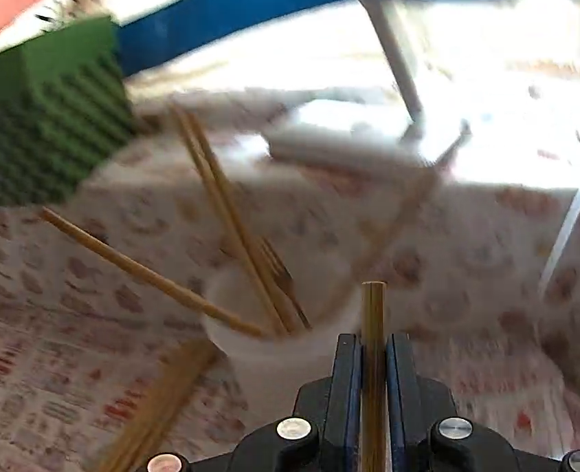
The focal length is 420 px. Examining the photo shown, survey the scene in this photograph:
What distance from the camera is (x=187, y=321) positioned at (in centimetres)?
38.0

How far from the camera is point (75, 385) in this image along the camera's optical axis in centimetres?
32.9

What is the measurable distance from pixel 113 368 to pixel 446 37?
366 millimetres

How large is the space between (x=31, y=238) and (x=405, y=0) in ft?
1.268

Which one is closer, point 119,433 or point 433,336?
point 119,433

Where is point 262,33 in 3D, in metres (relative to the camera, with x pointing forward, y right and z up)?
(0.345, -0.030, 0.178)

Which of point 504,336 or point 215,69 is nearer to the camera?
point 504,336

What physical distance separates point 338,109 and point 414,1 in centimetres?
12.9

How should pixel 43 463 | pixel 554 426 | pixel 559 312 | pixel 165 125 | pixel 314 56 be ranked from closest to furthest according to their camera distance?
pixel 554 426 < pixel 43 463 < pixel 559 312 < pixel 314 56 < pixel 165 125

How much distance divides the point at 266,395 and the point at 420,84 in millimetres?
226

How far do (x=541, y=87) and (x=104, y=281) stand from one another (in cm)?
45.8

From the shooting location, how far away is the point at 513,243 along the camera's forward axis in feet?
0.898

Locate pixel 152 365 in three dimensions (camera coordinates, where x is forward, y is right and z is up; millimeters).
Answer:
(347, -125, -111)

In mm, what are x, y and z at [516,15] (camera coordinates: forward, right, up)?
(217, 139, 145)

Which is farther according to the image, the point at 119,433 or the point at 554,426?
the point at 119,433

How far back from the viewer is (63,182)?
1.006ft

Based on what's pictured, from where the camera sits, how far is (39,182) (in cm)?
30.3

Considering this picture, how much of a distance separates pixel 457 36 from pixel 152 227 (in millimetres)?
262

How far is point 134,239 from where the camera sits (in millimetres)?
342

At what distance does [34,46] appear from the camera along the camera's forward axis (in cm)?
25.1

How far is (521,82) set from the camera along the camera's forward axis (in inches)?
13.33

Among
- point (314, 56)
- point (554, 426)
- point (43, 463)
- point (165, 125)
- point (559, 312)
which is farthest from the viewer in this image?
point (165, 125)

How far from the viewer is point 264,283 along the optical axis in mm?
284
